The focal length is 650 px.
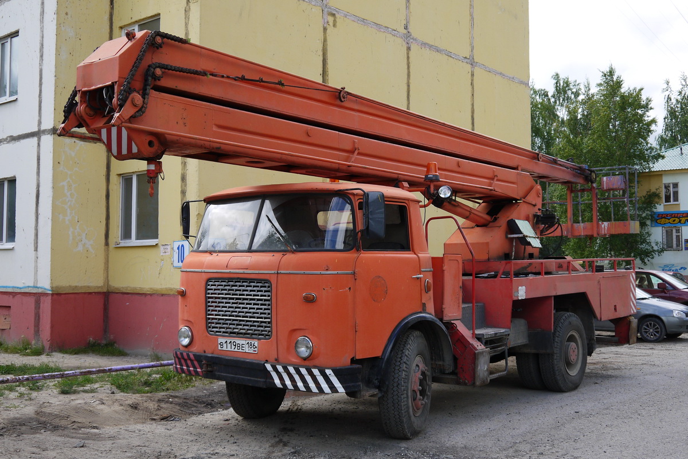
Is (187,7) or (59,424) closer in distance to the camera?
(59,424)

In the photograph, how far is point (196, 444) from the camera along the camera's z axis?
6.16m

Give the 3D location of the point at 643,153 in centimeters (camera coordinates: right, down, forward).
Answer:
(1597, -405, 3481)

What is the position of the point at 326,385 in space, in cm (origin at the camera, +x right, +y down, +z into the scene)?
(-15, 133, 557)

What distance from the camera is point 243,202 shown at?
6500 millimetres

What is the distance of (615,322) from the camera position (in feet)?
35.5

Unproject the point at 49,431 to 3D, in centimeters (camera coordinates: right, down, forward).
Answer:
(-292, 201, 648)

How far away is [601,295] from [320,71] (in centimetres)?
715

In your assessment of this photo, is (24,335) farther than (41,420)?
Yes

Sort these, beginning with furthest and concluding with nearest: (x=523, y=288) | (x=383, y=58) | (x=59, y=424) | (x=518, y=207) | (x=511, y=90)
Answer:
(x=511, y=90) > (x=383, y=58) > (x=518, y=207) > (x=523, y=288) > (x=59, y=424)

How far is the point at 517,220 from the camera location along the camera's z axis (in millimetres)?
9500

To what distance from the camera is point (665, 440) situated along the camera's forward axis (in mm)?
6133

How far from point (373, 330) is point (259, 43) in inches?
310

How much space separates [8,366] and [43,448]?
182 inches

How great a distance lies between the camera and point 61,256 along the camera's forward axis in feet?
40.9

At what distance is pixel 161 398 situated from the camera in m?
8.08

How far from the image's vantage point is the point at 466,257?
898 cm

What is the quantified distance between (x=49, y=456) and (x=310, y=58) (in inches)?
379

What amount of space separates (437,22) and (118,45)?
1335 cm

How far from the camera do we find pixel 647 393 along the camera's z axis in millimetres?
8469

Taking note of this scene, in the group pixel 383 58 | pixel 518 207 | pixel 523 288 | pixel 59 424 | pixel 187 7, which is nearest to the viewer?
pixel 59 424

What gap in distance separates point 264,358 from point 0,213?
35.3 ft
